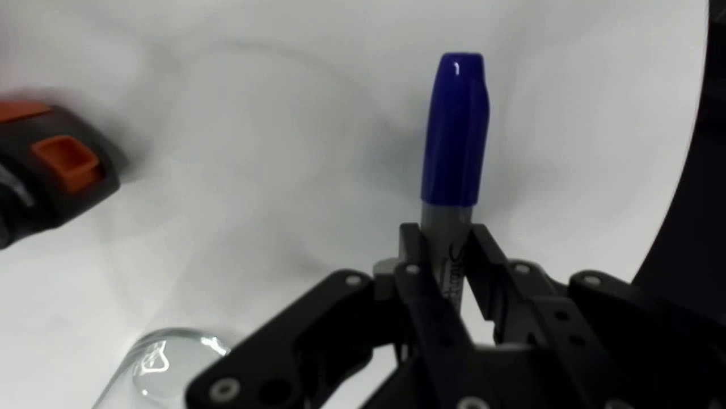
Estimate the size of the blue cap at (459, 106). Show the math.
Actual span ≈ 4.9 cm
Edge pixels: (449, 205), (465, 53)
Span in pixels = √((465 - 449)² + (205 - 53)²) = 153 px
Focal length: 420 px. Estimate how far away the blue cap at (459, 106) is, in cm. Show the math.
Distance from the camera = focal length × actual span / span in pixels = 420 × 4.9 / 153 = 13.5 cm
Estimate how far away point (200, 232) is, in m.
0.24
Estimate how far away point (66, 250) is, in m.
0.24
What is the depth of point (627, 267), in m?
0.27
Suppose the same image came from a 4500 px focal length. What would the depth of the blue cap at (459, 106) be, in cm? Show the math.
Distance from the camera = focal length × actual span / span in pixels = 4500 × 4.9 / 153 = 144.1 cm
